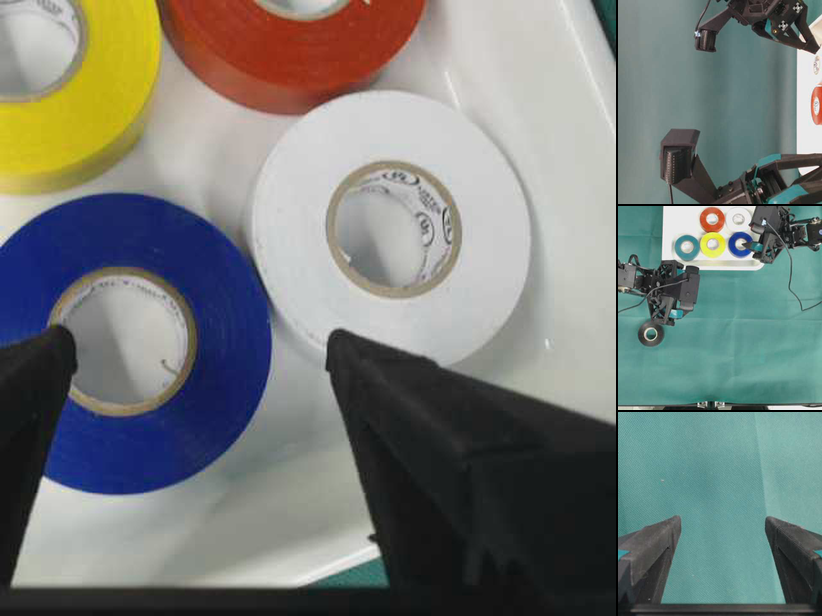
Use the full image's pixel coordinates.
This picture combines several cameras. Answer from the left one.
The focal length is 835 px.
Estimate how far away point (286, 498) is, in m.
0.219
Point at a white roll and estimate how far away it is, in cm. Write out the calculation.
Pixel: (289, 233)
Edges: (251, 219), (531, 234)
Span in pixels = sqrt((531 - 251)**2 + (234 - 219)**2) = 280 px
Real span ~ 7.8 cm
Distance = focal length * real span / span in pixels = 835 * 7.8 / 280 = 23.3 cm
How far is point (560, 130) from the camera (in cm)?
22.9
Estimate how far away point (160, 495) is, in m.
0.221
